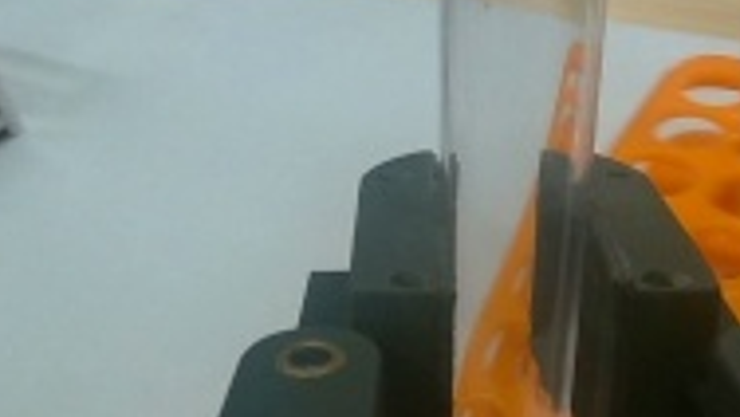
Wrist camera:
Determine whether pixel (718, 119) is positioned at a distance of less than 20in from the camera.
yes
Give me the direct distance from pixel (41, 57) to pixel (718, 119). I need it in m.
0.339m
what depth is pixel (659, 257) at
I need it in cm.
7.8cm
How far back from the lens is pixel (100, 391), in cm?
25.9cm
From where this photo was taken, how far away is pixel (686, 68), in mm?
254mm
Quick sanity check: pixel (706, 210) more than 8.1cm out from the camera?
yes
